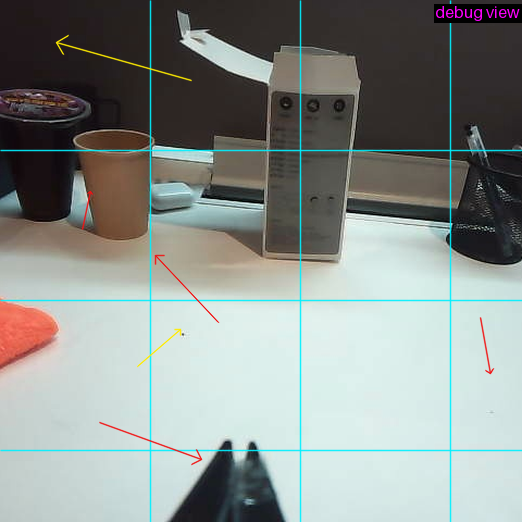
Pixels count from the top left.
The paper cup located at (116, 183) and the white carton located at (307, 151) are 18.1 cm apart.
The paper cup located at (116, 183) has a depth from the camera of 46.6 cm.
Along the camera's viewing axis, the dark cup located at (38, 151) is 46.7 cm out.
